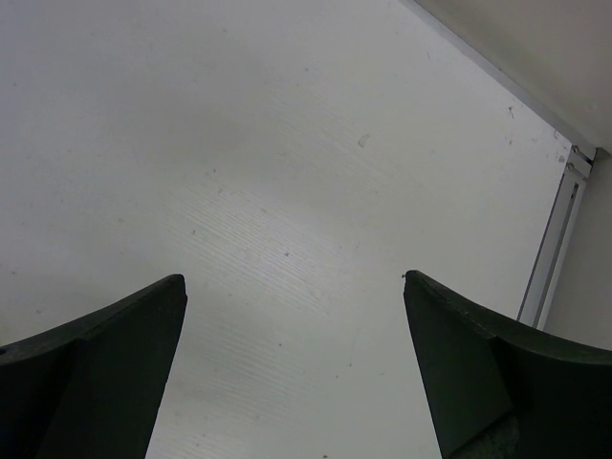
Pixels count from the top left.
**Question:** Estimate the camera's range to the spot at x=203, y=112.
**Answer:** 13.6 inches

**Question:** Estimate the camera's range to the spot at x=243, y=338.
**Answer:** 13.3 inches

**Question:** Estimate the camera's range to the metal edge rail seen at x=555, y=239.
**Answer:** 19.3 inches

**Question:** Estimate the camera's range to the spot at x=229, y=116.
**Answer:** 13.9 inches

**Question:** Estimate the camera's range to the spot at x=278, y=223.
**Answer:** 14.1 inches

